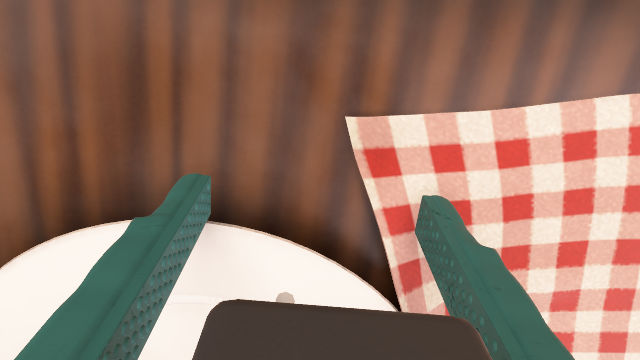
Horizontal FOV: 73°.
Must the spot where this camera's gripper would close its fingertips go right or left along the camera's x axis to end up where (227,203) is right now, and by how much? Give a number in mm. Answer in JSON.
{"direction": "left", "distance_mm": 41}

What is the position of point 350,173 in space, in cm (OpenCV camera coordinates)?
(1.4, -0.3, 19.1)

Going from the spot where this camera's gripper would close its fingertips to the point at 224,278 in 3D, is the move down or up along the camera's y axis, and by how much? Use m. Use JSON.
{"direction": "down", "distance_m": 0.035}

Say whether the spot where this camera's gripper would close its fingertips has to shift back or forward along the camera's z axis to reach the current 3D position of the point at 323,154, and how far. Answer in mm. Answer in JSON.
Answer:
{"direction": "forward", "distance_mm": 19}

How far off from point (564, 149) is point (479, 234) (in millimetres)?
52

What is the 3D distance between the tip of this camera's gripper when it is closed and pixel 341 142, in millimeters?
33

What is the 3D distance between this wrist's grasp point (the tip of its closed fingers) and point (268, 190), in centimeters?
3.4

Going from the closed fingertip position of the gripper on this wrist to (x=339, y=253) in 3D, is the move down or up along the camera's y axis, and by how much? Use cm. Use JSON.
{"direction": "down", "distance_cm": 2.6}

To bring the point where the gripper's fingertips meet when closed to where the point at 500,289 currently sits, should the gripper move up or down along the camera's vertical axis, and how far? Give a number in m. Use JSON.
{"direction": "down", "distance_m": 0.019}

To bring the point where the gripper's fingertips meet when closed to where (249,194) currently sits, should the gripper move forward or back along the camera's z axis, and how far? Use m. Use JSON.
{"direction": "forward", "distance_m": 0.027}

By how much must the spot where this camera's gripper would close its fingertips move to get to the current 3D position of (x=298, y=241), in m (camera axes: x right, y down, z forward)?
(-0.009, 0.020, 0.036)

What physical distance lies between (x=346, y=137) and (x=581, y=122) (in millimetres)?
99

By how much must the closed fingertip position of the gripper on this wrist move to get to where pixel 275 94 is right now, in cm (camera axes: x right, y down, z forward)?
(-1.7, -4.5, 0.9)

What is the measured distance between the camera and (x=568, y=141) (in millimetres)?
185

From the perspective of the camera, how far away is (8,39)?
16.9 centimetres

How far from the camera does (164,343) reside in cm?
22.3

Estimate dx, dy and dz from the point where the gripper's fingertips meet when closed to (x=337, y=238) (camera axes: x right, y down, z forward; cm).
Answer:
(1.0, 1.8, 3.6)

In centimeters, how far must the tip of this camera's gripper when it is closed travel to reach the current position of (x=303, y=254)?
3.0

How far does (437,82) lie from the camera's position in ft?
0.58

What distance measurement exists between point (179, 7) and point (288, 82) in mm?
50
